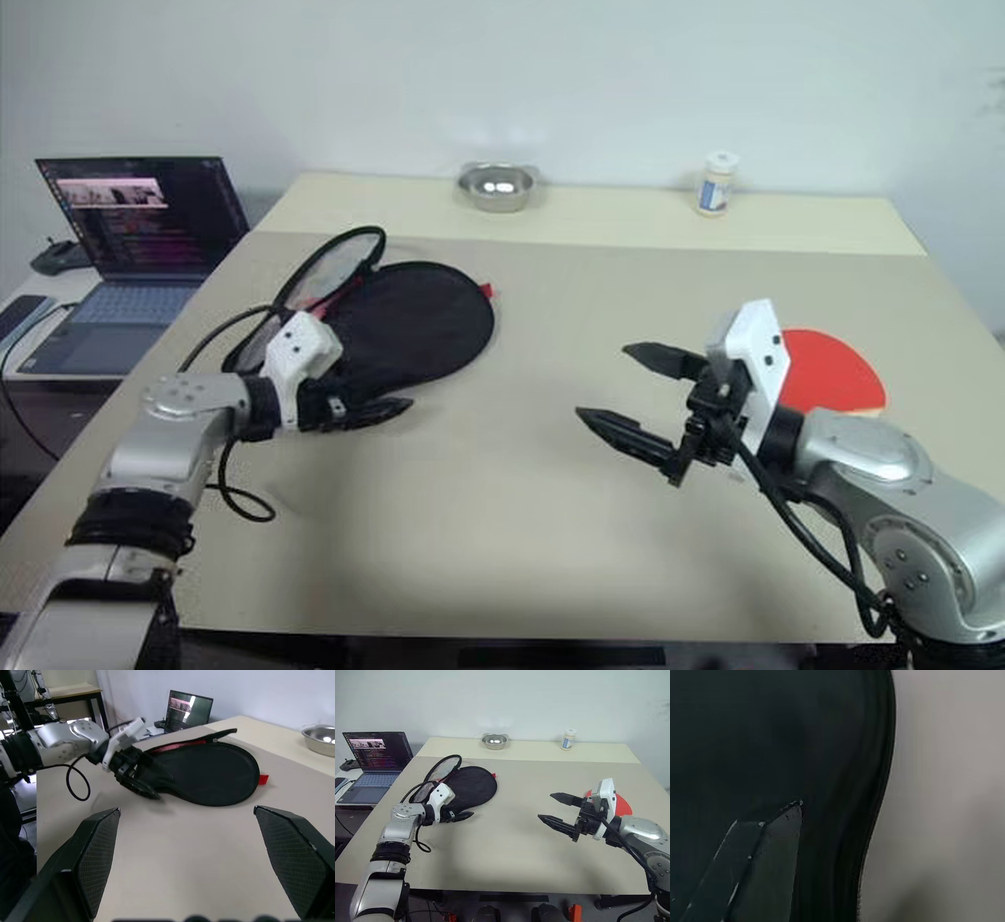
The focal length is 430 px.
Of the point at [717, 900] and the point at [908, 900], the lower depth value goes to the point at [717, 900].
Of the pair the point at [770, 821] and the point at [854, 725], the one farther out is the point at [854, 725].
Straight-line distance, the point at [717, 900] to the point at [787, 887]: 25 millimeters.
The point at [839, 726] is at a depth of 147 millimeters.
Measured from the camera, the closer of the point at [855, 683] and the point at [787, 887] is the point at [787, 887].
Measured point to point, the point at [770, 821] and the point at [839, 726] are 73 millimeters apart.
